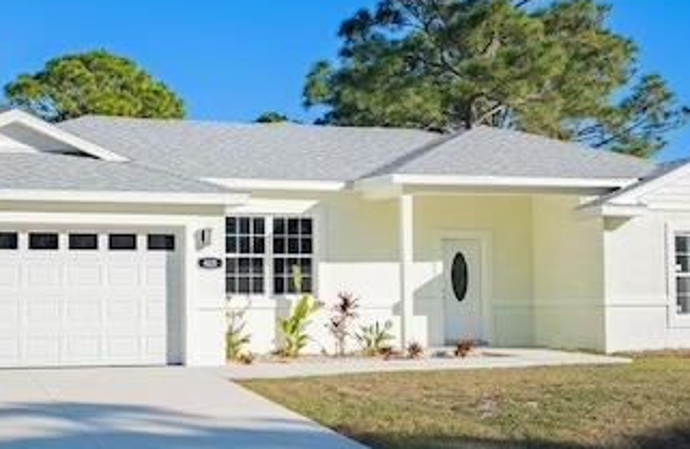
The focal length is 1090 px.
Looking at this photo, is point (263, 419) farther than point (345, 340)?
No

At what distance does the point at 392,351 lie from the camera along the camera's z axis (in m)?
19.0

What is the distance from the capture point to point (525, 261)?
71.2 ft

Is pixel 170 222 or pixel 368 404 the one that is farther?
pixel 170 222

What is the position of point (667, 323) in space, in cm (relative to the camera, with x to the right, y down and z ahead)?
(595, 183, 2051)

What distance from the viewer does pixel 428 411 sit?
40.5ft

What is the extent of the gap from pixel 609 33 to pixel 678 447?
101 feet

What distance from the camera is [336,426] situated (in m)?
11.3

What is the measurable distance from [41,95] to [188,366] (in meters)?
27.1

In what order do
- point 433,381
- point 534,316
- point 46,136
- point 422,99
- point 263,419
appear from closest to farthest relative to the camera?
point 263,419, point 433,381, point 46,136, point 534,316, point 422,99

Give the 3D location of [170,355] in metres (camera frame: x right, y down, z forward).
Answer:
(-2.62, 1.97, 16.28)

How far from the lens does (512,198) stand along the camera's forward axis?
21.6m

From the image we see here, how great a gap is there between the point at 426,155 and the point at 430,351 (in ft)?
11.9

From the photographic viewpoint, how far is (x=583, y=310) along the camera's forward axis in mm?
20522

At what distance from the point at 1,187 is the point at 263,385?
483 centimetres

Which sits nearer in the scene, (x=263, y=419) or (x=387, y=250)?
(x=263, y=419)

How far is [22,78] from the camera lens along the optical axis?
40.8 metres

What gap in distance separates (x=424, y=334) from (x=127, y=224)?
6.73m

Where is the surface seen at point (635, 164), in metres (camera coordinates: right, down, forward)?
(5.80, -1.21, 22.18)

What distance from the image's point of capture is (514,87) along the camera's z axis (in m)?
35.7

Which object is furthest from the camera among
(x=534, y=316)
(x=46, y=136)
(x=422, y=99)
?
(x=422, y=99)

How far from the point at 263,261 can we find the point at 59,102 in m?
23.6

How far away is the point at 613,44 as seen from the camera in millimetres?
39266
